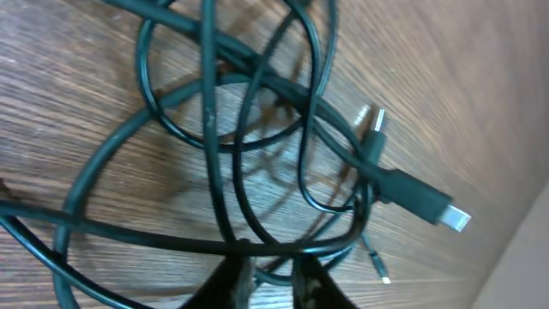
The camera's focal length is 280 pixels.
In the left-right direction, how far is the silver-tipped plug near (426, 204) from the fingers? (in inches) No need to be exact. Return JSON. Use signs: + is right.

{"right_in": 2}

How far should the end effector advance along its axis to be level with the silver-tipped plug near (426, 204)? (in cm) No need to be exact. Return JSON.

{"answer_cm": 1}

